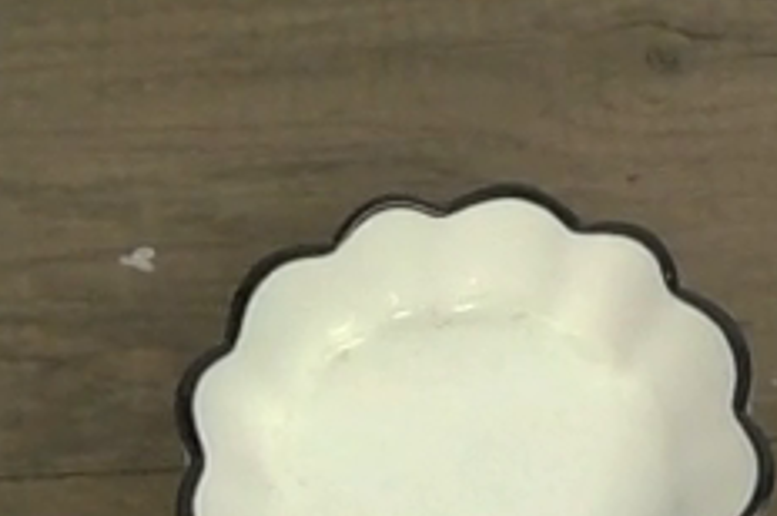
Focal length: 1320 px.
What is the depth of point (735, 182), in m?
0.410
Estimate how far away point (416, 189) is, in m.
0.403
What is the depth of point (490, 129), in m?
0.417
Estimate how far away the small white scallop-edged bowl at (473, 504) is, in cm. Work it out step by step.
True size: about 13.8 cm
Edge pixels: (179, 496), (766, 440)
Size in the image = sqrt((766 - 179)^2 + (496 - 440)^2) = 590 px
Distance = focal length * true size / size in the image = 1320 * 13.8 / 590 = 30.9 cm
